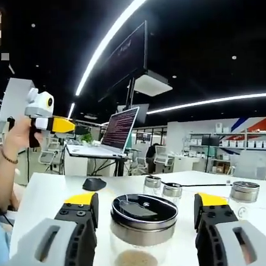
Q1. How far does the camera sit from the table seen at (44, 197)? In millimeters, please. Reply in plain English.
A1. Measured from the camera, the table seen at (44, 197) is 245 millimeters away.

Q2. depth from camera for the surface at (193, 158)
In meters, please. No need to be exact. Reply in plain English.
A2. The range from the camera to the surface at (193, 158) is 3.27 meters.

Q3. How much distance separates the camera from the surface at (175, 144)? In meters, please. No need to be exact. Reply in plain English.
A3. The distance from the camera to the surface at (175, 144) is 5.54 meters.

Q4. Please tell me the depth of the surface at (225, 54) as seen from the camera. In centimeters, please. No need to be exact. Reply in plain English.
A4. The camera sees the surface at (225, 54) at a depth of 168 centimeters.

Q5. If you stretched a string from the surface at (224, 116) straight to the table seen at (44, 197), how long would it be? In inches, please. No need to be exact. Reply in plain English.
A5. The distance from the surface at (224, 116) to the table seen at (44, 197) is 227 inches.

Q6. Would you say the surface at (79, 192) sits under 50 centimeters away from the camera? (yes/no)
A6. Yes.

